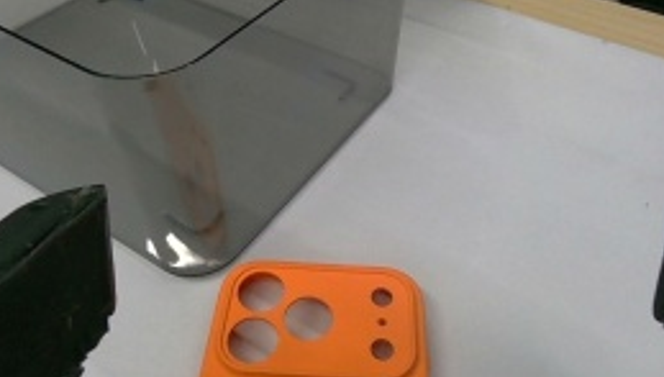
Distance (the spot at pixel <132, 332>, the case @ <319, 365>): 3 in.
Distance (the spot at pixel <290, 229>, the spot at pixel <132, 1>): 9 in.
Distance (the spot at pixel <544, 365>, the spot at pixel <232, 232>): 5 in.
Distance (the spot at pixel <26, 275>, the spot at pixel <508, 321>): 7 in.
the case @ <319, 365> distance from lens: 7 in.
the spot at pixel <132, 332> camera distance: 8 in.
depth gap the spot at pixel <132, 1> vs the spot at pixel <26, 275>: 12 in.
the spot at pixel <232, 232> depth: 8 in.
